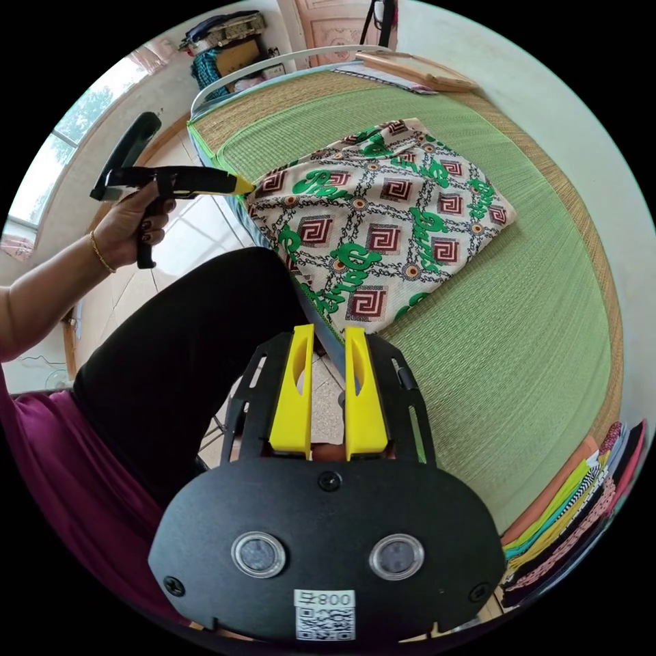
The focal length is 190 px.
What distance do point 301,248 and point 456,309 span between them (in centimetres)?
26.2

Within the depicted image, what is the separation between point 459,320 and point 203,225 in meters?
1.55

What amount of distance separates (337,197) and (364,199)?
4.5 cm

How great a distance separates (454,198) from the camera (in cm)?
25.9

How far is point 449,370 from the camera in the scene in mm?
258

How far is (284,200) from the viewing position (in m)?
0.28

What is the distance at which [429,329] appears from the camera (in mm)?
267

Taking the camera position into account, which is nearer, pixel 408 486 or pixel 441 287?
pixel 408 486

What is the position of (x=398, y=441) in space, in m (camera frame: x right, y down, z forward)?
(0.024, 0.039, 0.060)

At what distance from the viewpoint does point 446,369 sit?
10.18 inches

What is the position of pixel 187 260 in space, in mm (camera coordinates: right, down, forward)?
(-1022, -511, 1071)

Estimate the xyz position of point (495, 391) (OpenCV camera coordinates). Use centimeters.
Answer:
(27.2, 9.7, 23.8)

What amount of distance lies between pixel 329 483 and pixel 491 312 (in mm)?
339

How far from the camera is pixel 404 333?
0.887ft

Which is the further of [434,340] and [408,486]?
[434,340]

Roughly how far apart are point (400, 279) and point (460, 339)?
0.436 feet

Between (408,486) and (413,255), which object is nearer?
(408,486)

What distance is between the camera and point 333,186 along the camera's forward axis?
0.27 m

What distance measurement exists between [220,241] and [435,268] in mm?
1268

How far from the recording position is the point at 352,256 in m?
0.27

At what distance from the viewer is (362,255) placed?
0.894ft
